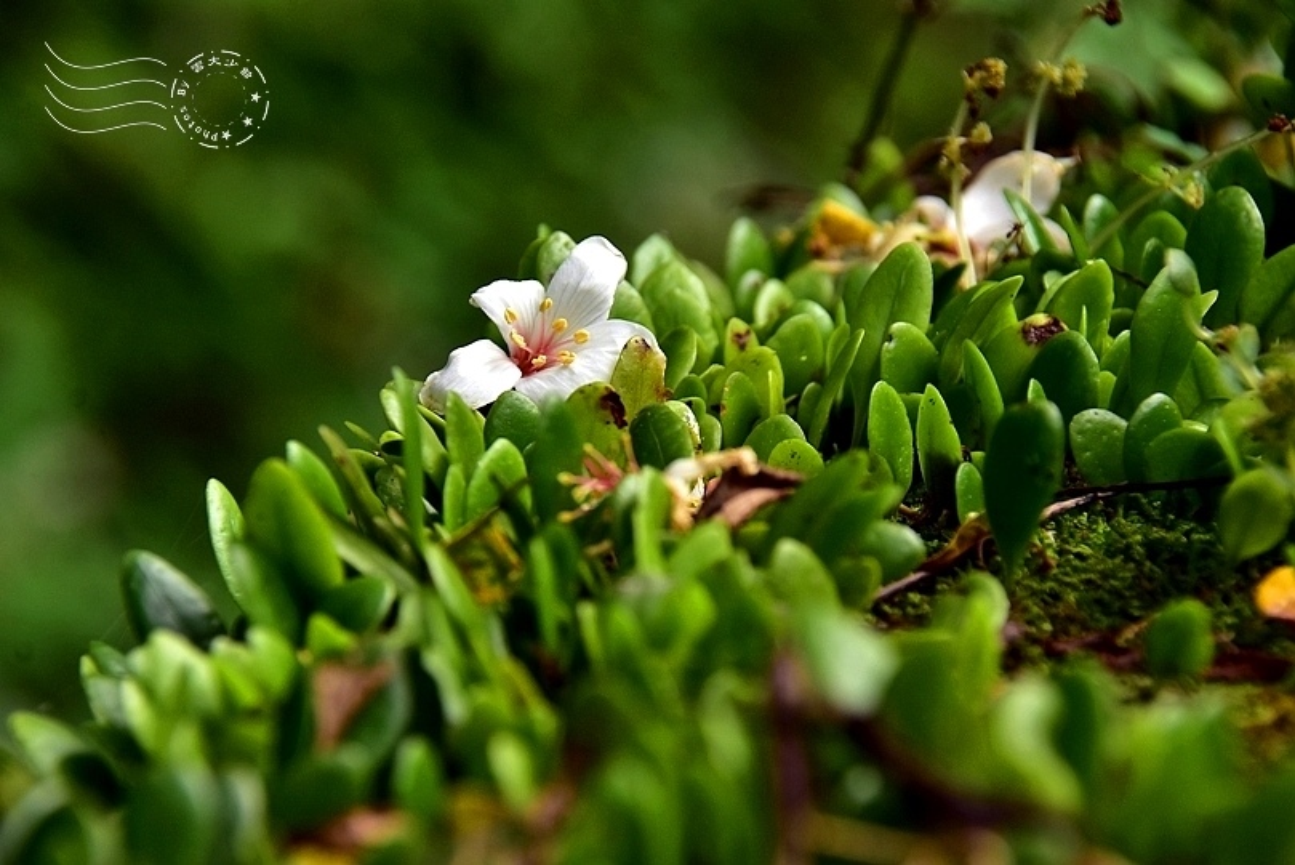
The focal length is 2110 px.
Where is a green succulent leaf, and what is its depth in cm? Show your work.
Location: (882, 311)
Endpoints: (855, 441), (914, 244)
Size in pixels = sqrt((914 - 855)**2 + (441 - 244)**2) = 206 px
Actual size ~ 3.4 cm
Depth = focal length * actual size / size in pixels = 2110 * 3.4 / 206 = 34.8 cm
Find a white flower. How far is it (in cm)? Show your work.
Location: (543, 333)
Endpoints: (428, 406), (625, 271)
Size in pixels = sqrt((625 - 428)**2 + (406 - 271)**2) = 239 px
Actual size ~ 3.9 cm
Depth = focal length * actual size / size in pixels = 2110 * 3.9 / 239 = 34.4 cm
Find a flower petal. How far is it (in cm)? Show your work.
Location: (585, 361)
Endpoints: (529, 396), (642, 325)
Size in pixels = sqrt((642 - 529)**2 + (396 - 325)**2) = 133 px
Actual size ~ 2.2 cm
Depth = focal length * actual size / size in pixels = 2110 * 2.2 / 133 = 34.9 cm
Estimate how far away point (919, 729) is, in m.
0.248
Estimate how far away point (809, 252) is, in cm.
42.6
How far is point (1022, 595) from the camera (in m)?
0.312
